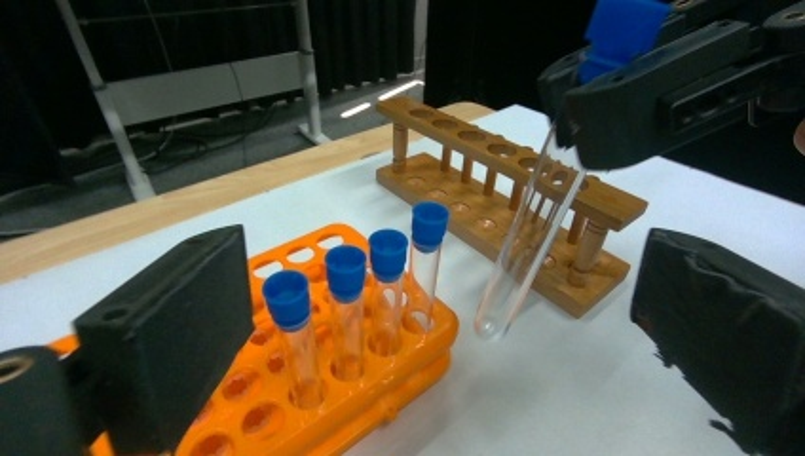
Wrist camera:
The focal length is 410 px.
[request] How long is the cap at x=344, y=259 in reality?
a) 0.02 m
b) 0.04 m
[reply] a) 0.02 m
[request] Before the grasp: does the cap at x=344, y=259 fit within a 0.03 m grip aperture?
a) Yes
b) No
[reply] a) Yes
